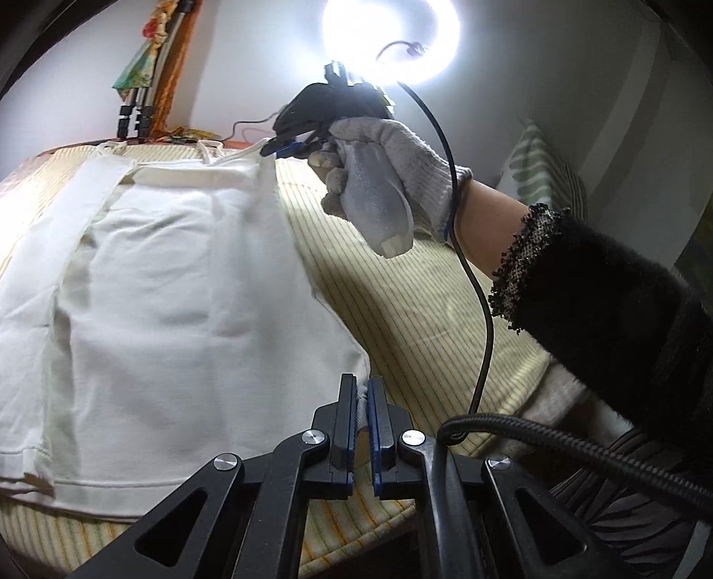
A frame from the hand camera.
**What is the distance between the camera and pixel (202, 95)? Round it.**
about 0.40 m

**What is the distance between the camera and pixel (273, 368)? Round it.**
about 0.15 m

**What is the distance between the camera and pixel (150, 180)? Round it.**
about 0.24 m

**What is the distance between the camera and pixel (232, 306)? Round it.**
about 0.17 m

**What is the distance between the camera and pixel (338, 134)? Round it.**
about 0.23 m

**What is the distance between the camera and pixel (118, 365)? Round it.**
about 0.10 m

